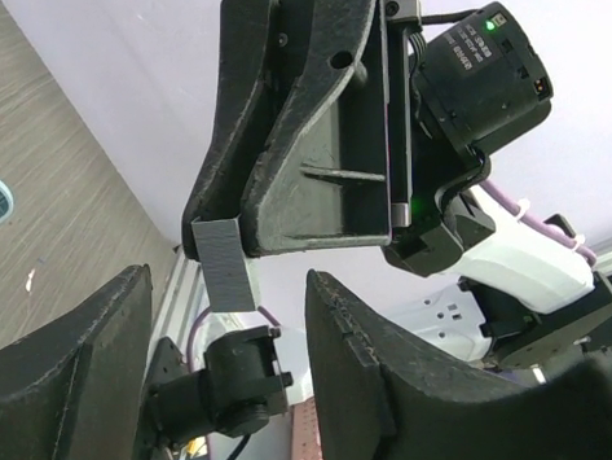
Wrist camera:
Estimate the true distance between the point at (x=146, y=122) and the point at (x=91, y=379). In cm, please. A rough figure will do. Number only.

70

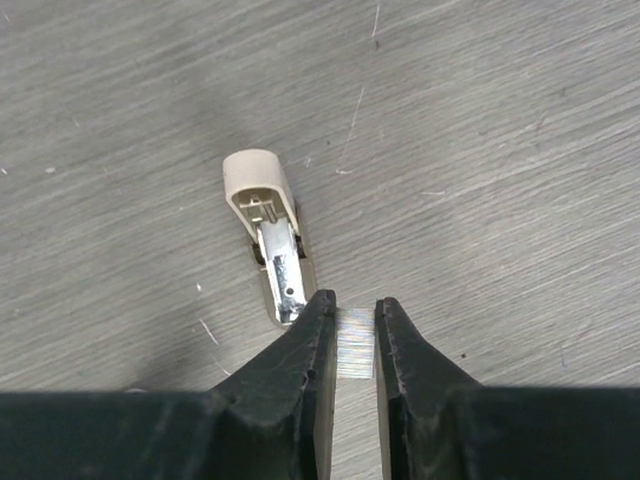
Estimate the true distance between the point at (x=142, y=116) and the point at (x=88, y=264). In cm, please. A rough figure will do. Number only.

8

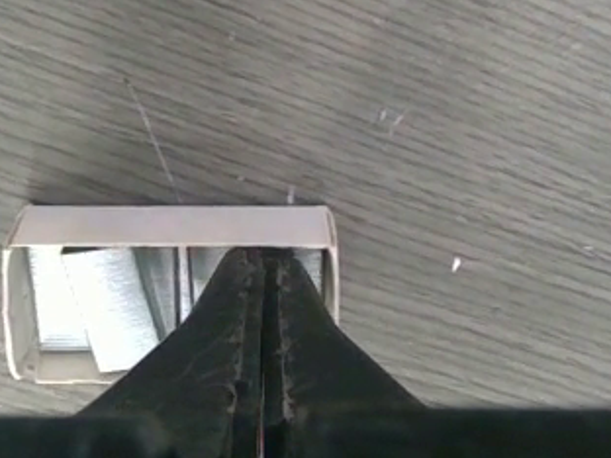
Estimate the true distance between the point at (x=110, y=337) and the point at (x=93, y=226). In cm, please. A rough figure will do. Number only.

2

